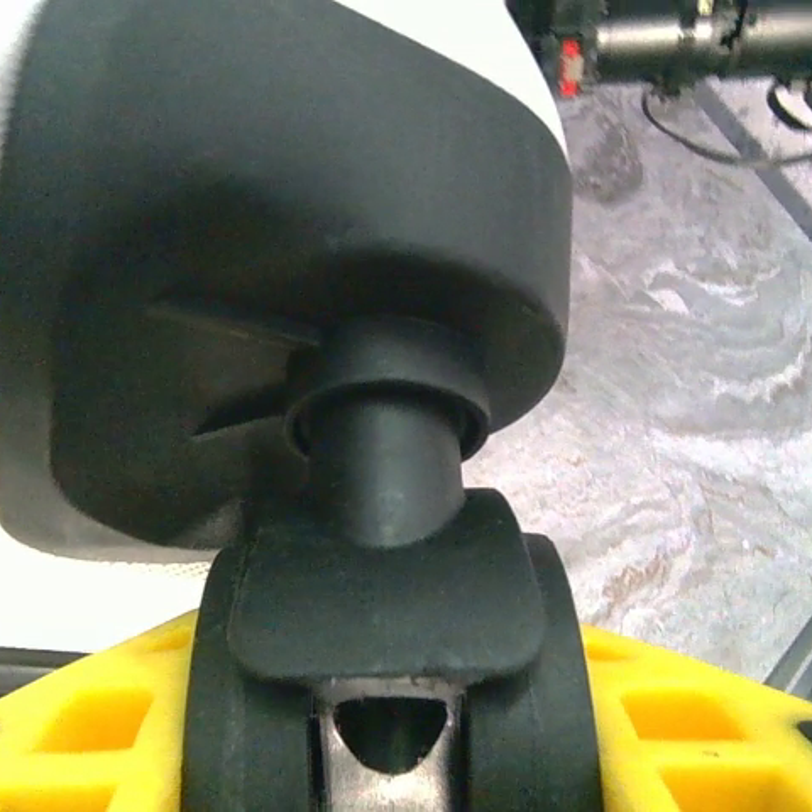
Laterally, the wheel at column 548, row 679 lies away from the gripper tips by 1.6 cm to the right.
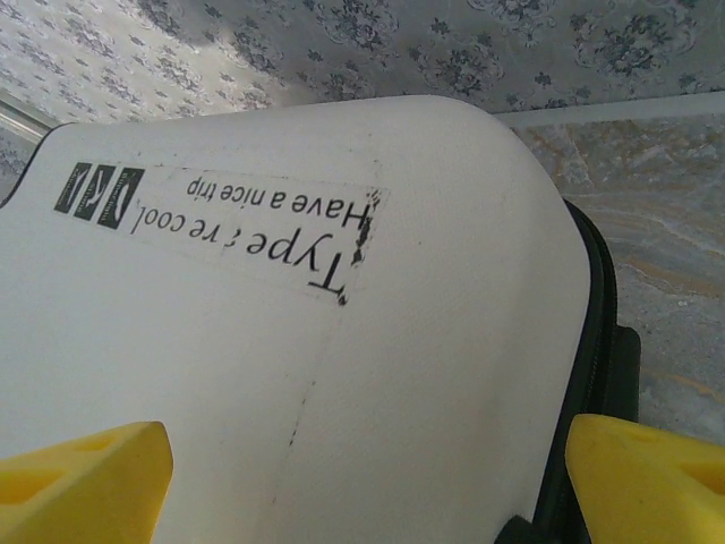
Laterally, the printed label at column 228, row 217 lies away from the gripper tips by 4.4 cm to the left.
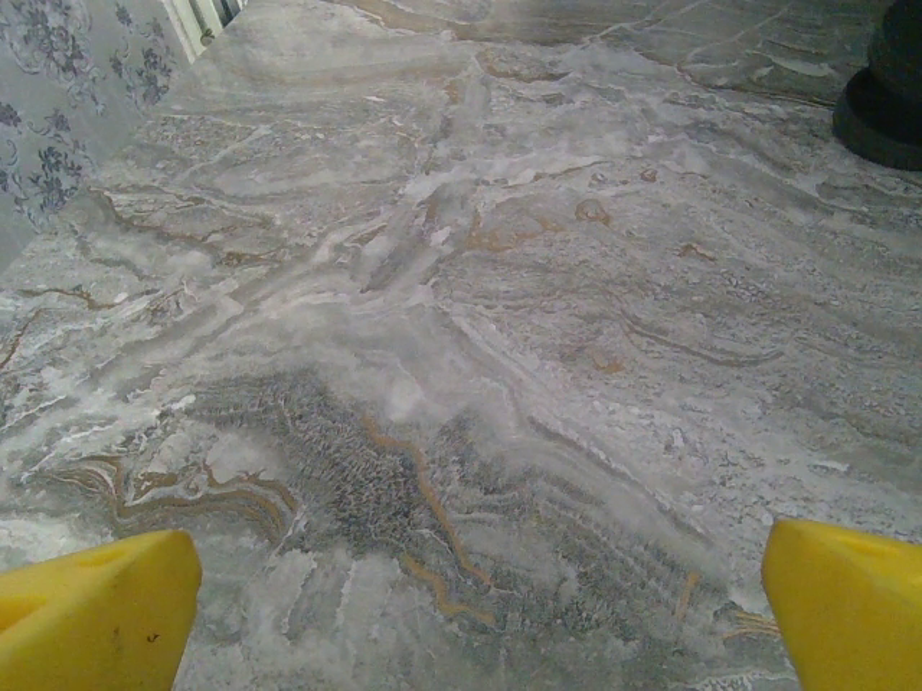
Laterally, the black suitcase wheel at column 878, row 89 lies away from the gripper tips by 15.7 cm to the right.
